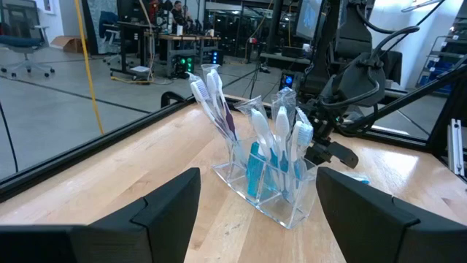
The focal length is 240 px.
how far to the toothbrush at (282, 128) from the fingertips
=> It's 8.7 inches.
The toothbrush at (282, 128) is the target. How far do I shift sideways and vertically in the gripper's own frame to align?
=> The gripper should go 2.1 inches to the right and 1.9 inches down.
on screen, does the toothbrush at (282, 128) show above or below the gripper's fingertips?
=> The toothbrush at (282, 128) appears above the gripper's fingertips in the picture.
